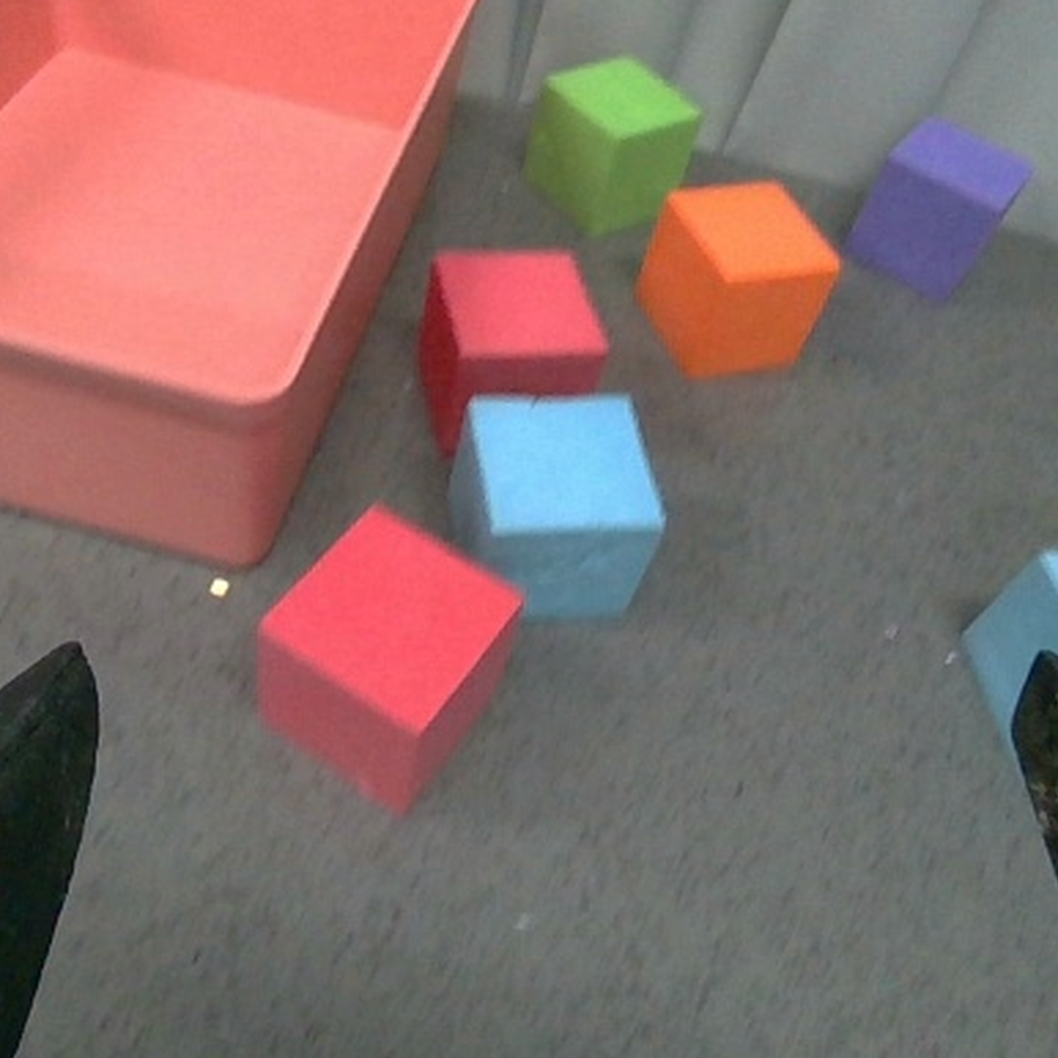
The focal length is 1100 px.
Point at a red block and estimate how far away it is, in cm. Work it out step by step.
Pixel: (382, 650)
Edges: (311, 751), (453, 552)
Apparent span = √((453 − 311)² + (751 − 552)²) = 244 px
Physical span ≈ 7.7 cm
Distance from the camera = focal length × physical span / apparent span = 1100 × 7.7 / 244 = 34.7 cm
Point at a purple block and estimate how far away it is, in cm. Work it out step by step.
Pixel: (949, 185)
Edges: (902, 280), (975, 135)
Apparent span = √((975 − 902)² + (280 − 135)²) = 162 px
Physical span ≈ 7.9 cm
Distance from the camera = focal length × physical span / apparent span = 1100 × 7.9 / 162 = 53.6 cm
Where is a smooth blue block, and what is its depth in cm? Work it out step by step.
Pixel: (552, 494)
Edges: (555, 399), (560, 618)
Apparent span = √((560 − 555)² + (618 − 399)²) = 219 px
Physical span ≈ 8.0 cm
Distance from the camera = focal length × physical span / apparent span = 1100 × 8.0 / 219 = 40.2 cm
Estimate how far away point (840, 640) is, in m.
0.42
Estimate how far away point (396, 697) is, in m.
0.31
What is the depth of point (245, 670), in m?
0.38
